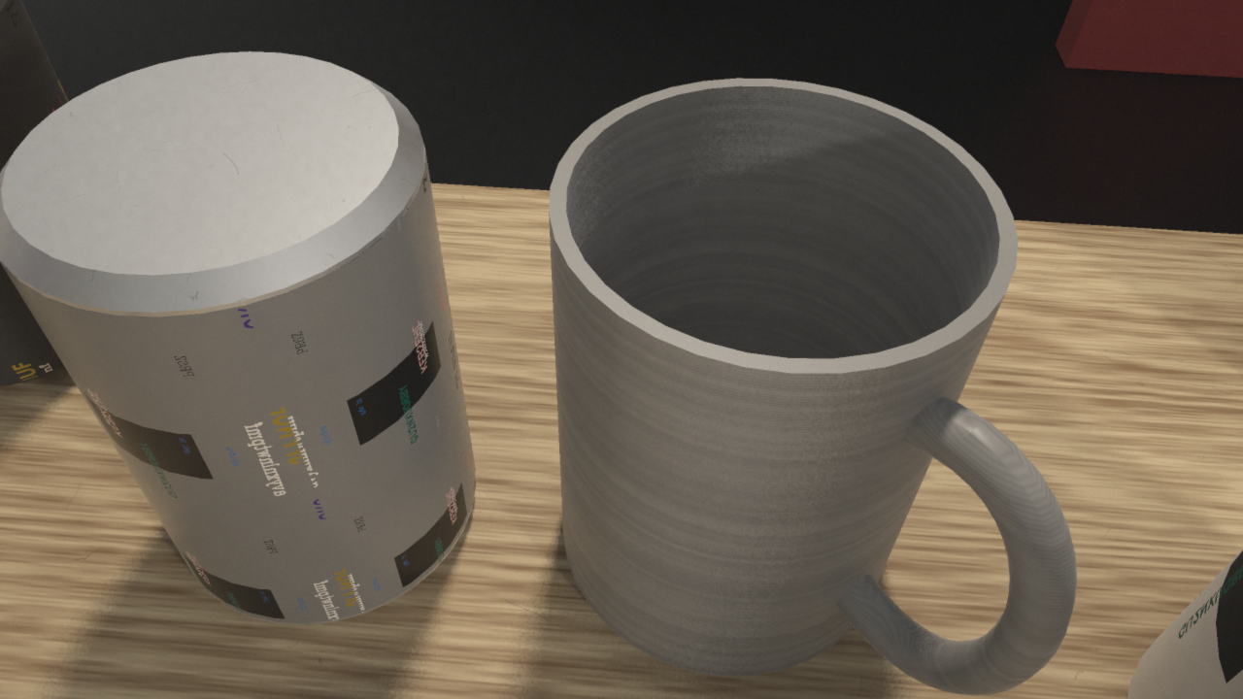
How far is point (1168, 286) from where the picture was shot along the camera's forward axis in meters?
0.309

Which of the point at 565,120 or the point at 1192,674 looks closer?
the point at 1192,674

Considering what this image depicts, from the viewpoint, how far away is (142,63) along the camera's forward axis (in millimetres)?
1550

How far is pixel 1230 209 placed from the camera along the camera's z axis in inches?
52.98

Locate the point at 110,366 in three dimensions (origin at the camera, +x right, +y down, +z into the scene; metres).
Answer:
(-0.084, 0.003, 0.154)

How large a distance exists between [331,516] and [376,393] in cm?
3.2

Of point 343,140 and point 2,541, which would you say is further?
point 2,541

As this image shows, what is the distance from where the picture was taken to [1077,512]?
24.8 centimetres

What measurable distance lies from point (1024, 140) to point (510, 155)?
79.3 centimetres

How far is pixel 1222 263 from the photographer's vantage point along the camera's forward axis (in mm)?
318

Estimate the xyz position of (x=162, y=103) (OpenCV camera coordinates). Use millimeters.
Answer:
(-85, -46, 174)

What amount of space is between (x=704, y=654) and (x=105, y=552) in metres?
0.150

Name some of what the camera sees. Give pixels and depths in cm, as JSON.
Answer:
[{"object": "mug", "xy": [775, 454], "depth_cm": 15.3}]

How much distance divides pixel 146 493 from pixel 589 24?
1.597 m

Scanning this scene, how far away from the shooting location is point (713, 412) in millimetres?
149

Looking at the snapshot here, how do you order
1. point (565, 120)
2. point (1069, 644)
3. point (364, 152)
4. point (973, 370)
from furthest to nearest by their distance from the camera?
point (565, 120), point (973, 370), point (1069, 644), point (364, 152)

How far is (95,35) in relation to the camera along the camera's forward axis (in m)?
1.608

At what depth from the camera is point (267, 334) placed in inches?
5.95
